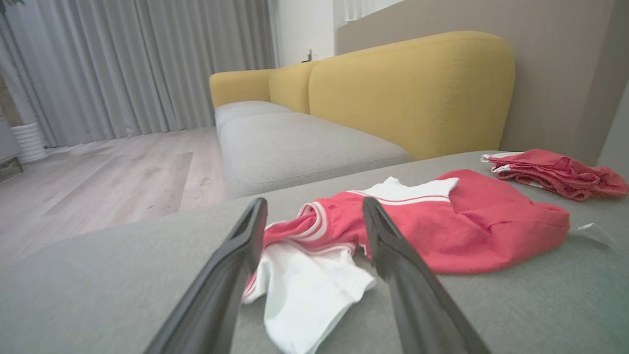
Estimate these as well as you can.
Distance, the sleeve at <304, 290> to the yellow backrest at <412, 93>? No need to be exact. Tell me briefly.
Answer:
My estimate is 776 mm.
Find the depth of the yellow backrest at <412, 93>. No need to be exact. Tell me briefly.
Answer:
783 mm or so.
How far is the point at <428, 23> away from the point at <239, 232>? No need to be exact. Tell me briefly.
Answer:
Around 1301 mm.
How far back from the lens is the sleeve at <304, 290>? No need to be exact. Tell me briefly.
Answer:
It's about 207 mm away.
